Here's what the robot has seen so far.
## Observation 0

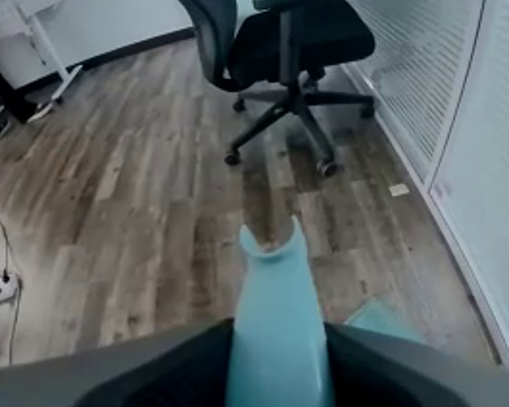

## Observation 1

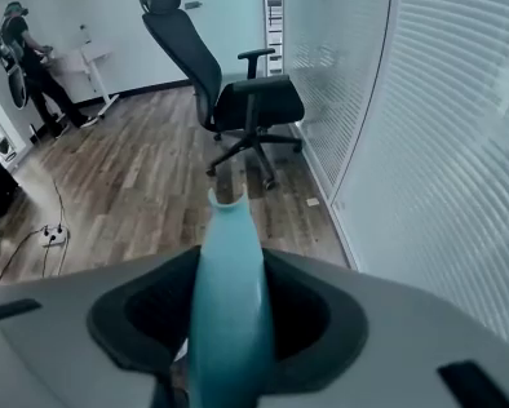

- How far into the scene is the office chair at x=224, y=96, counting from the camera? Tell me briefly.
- Somewhere near 106.9 cm.
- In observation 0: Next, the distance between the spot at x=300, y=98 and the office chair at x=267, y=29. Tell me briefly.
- It's about 29.4 cm.
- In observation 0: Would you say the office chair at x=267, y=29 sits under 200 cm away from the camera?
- yes
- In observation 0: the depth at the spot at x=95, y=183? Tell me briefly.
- Somewhere near 136.1 cm.
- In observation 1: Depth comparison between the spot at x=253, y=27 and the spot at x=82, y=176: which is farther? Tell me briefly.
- The more distant is the spot at x=253, y=27.
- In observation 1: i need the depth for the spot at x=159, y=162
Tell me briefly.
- It's 138.9 cm away.
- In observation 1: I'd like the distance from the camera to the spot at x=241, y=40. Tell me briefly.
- 184.2 cm.
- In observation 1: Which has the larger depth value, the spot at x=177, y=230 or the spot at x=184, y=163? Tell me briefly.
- The spot at x=184, y=163, by depth.
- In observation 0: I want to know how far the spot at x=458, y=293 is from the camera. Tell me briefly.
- About 68.6 cm.
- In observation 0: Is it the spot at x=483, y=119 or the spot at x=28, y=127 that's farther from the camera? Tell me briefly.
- The spot at x=28, y=127 is more distant.
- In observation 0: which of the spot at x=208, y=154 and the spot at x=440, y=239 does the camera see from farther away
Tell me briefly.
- The spot at x=208, y=154.
